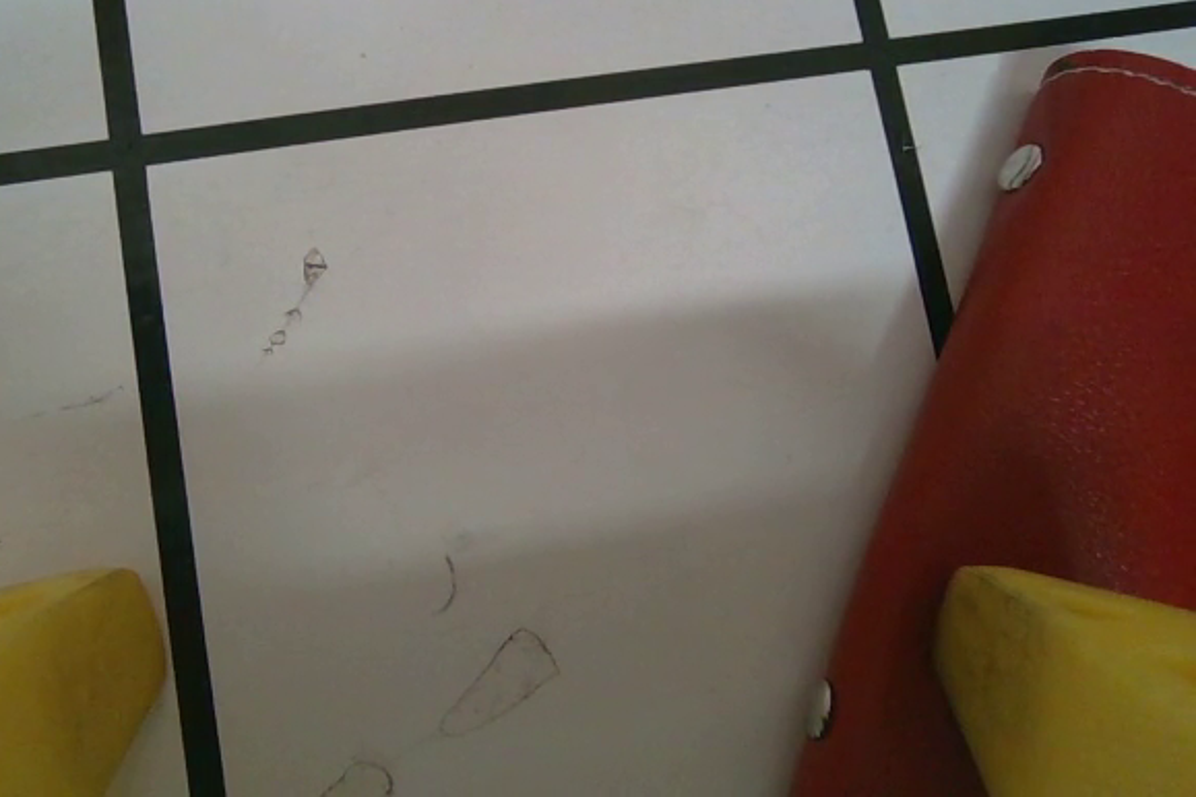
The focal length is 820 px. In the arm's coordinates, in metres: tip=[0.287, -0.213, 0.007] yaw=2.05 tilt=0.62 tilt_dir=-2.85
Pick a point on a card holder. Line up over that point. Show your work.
Card holder: at (1073, 364)
Spot straight below the gripper: (538, 596)
Error right in the picture ≈ 0.063 m
Error up in the picture ≈ 0.028 m
Picture right, in the arm's axes = (cos(yaw), sin(yaw)) = (cos(2.05), sin(2.05)) = (-0.461, 0.887)
Picture up, in the arm's axes = (-sin(yaw), cos(yaw)) = (-0.887, -0.461)
Move = error right * picture right + error up * picture up = 0.063 * (-0.461, 0.887) + 0.028 * (-0.887, -0.461) = (-0.054, 0.043) m
New position = tip + move = (0.287, -0.213) + (-0.054, 0.043) = (0.233, -0.170) m
Distance to move = sqrt((-0.054)^2 + 0.043^2) = 0.069 m
Lined up before moving (within 0.02 m)? 0.069 >= 0.02, so no
